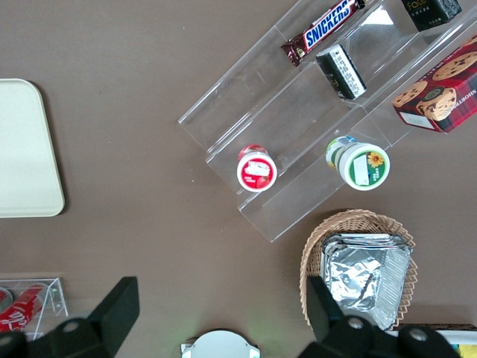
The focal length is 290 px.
fingertips to the yellow flower at x=375, y=158, forward component along the gripper's axis only? A rough figure will do. Reply in plain English.
About 185 mm along the axis.

Where does the yellow flower at x=375, y=158 sit, left or right, with respect to the gripper? Reply in plain English.
I'd say right.

